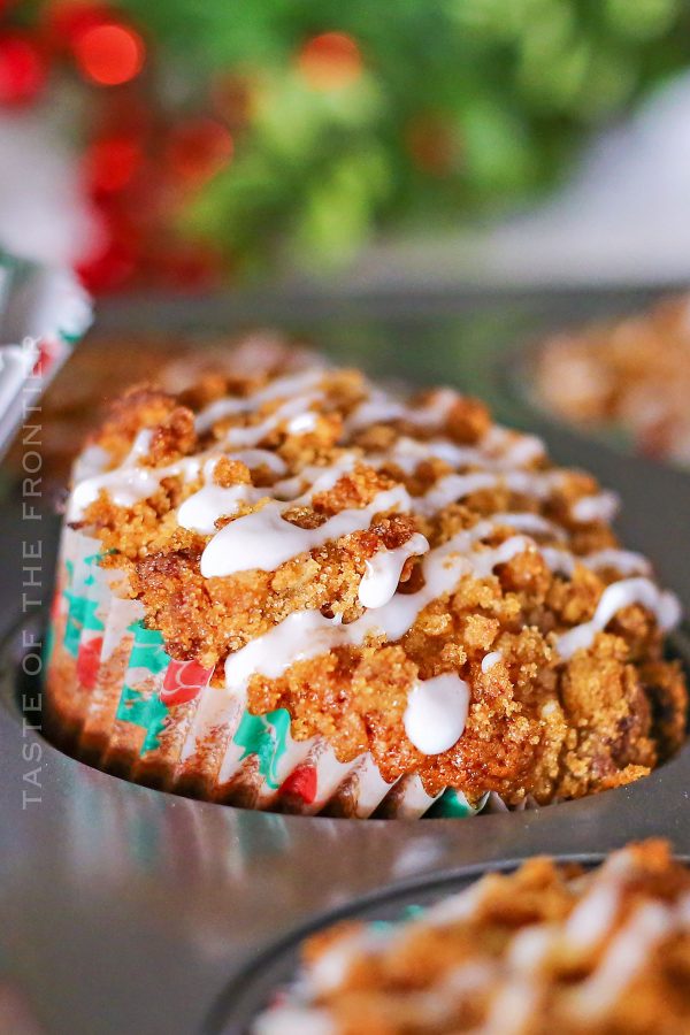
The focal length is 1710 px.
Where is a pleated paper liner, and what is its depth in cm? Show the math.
Location: (194, 718)
Edge pixels: (50, 638), (474, 814)
Apparent size = √((474 − 50)² + (814 − 638)²) = 459 px
Actual size ≈ 5.2 cm
Distance from the camera = focal length × actual size ÷ apparent size = 1710 × 5.2 ÷ 459 = 19.4 cm
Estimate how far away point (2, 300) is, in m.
0.235
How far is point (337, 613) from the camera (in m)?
0.187
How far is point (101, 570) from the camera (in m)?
0.196
